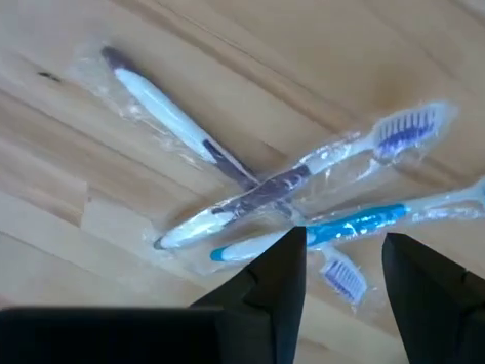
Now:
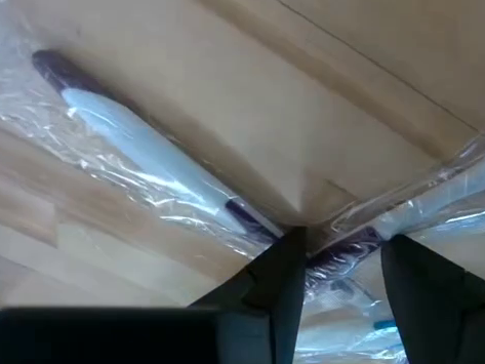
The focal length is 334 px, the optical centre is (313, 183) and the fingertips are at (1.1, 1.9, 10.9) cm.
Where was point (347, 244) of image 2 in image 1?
[284, 178]
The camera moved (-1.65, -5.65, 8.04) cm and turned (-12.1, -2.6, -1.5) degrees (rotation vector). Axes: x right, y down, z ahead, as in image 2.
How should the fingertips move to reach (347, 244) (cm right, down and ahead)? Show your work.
Match in image 1: (284, 178)
Lens distortion: small
Without the rotation = (284, 178) rotated by (12.1, 2.6, 1.5) degrees = (300, 106)
Disparity in y = 106 - 244 = -138 px
Pixels from centre = 106 - 183 = -77 px
Depth = (focal length × move down - pixels from centre × move ahead) / disparity = (334 × (-5.65) - (-77) × 8.04) / (-138) = (-1887.1 - (-619.08)) / (-138) = -1268.02 / (-138) = 9.2 cm
Right of the camera = (x - centre x) × depth / focal length = (347 - 313) × 9.2 / 334 = 0.9 cm
Down from the camera = (y - centre y) × depth / focal length = (244 - 183) × 9.2 / 334 = 1.7 cm
From the fingertips = (right, down, depth) - fingertips = (0.9, 1.7, 9.2) - (1.1, 1.9, 10.9) = (-0.2, -0.2, -1.7) cm
Is that point where the fingertips would close? yes
